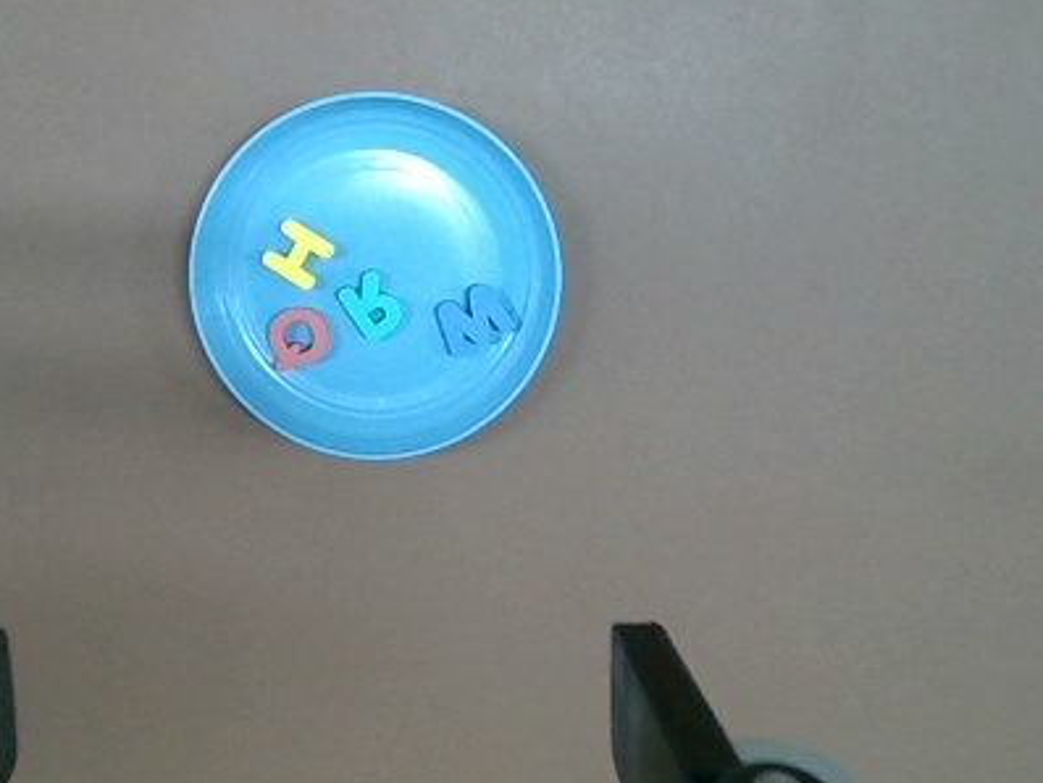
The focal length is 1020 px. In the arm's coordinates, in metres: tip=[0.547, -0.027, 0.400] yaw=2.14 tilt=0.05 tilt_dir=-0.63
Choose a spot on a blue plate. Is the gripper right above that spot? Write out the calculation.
Blue plate: pixel (371, 253)
Spot straight below the gripper: (387, 281)
Offset right in the picture: about -0.008 m
Offset up in the picture: about 0.016 m
Picture right, in the arm's axes = (cos(yaw), sin(yaw)) = (cos(2.14), sin(2.14)) = (-0.539, 0.842)
Picture up, in the arm's axes = (-sin(yaw), cos(yaw)) = (-0.842, -0.539)
Move = offset right * picture right + offset up * picture up = -0.008 * (-0.539, 0.842) + 0.016 * (-0.842, -0.539) = (-0.009, -0.015) m
Target = tip + move = (0.547, -0.027) + (-0.009, -0.015) = (0.538, -0.042) m
Length of the move = sqrt((-0.009)^2 + (-0.015)^2) = 0.017 m
Lined up (within 0.02 m)? 0.017 < 0.02, so yes
